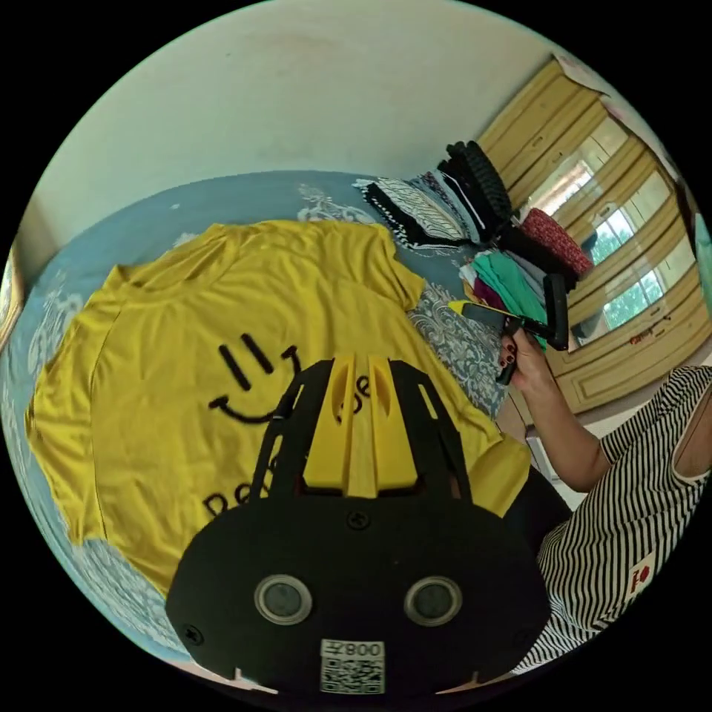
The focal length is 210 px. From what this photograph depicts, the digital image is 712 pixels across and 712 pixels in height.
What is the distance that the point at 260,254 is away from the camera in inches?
18.51

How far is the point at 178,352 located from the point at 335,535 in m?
0.439

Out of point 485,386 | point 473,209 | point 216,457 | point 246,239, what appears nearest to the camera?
point 216,457

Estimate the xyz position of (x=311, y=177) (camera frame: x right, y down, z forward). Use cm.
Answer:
(-22.5, -88.7, 74.7)

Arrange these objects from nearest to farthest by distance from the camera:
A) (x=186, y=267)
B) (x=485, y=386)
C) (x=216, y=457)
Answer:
1. (x=216, y=457)
2. (x=186, y=267)
3. (x=485, y=386)

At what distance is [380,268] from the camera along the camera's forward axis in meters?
0.613

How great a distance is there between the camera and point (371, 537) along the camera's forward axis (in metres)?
0.043

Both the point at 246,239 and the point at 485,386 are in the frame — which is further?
the point at 485,386

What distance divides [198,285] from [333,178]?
91.7 centimetres

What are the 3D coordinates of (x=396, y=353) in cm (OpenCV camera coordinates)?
(9.0, -2.3, 48.0)

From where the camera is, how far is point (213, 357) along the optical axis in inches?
13.47

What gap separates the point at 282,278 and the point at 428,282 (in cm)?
50.5

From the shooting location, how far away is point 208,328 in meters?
0.354

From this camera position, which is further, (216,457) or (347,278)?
(347,278)

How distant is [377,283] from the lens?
1.886ft

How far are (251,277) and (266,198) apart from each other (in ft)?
1.397

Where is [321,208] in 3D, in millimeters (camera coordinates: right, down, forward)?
(-139, -587, 660)

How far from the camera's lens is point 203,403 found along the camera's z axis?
30.6 centimetres

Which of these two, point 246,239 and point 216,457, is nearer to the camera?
point 216,457

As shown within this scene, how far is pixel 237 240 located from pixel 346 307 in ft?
1.159

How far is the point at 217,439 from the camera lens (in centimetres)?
29.3

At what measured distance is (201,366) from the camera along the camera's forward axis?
32.6 centimetres

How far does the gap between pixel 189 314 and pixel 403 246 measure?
76.0cm
